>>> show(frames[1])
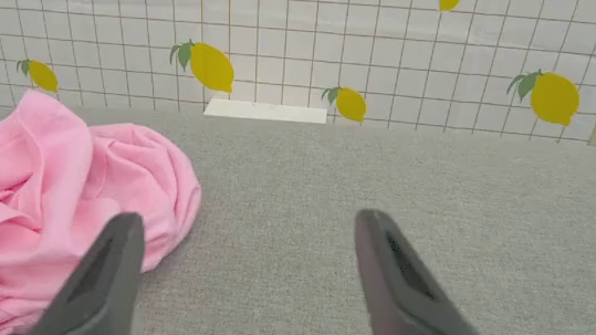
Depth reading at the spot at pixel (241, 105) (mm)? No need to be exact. 989mm
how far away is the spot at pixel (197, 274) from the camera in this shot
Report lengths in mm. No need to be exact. 291mm
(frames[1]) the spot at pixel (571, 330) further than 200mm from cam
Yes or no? Yes
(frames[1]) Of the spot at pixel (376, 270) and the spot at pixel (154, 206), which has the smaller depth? The spot at pixel (376, 270)
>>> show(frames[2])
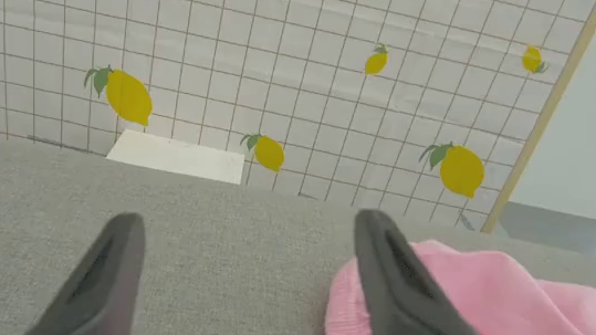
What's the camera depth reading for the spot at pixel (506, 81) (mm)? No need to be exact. 896mm
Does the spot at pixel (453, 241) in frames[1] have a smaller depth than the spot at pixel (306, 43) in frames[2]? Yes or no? Yes
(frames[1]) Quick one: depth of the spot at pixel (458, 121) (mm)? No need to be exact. 978mm
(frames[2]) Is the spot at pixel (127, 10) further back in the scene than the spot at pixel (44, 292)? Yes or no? Yes
